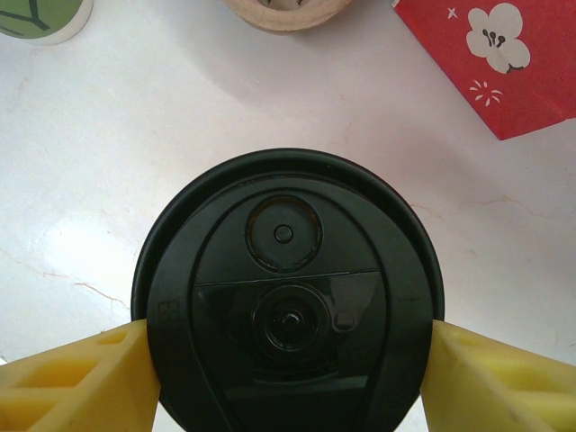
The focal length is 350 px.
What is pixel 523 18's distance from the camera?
149 millimetres

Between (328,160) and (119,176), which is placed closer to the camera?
(328,160)

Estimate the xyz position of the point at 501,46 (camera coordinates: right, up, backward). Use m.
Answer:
(0.102, 0.081, -0.166)

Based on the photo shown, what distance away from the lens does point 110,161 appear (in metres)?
0.215

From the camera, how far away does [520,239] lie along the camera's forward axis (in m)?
0.222

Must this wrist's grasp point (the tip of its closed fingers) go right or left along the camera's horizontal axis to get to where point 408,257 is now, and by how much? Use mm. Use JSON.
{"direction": "right", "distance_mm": 29}

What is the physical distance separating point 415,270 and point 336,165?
0.112ft

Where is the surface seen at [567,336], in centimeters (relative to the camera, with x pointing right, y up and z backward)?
(17.9, -7.6, -22.3)

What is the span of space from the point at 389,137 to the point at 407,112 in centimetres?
2.0

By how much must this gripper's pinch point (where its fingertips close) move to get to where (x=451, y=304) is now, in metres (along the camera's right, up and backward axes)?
(0.102, -0.022, -0.127)

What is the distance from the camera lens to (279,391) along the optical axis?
0.085 m

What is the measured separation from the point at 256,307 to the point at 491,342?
0.178ft

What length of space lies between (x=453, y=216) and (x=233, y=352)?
0.182 metres

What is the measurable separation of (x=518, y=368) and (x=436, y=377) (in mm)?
18

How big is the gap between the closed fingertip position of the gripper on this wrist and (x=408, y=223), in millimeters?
45

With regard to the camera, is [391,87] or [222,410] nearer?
[222,410]

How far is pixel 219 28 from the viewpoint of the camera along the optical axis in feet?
0.708

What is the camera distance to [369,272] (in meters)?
0.087

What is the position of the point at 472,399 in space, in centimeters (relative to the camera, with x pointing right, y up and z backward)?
(3.5, -3.5, -6.7)

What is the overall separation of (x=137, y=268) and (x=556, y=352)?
0.846ft

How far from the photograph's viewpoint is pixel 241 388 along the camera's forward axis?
0.085 meters

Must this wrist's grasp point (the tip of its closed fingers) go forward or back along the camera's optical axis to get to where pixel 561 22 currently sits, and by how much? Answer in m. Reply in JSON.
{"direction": "forward", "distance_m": 0.044}

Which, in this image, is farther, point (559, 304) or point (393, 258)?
point (559, 304)

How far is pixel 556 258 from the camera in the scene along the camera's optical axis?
0.222 m

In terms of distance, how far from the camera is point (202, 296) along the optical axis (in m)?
0.086
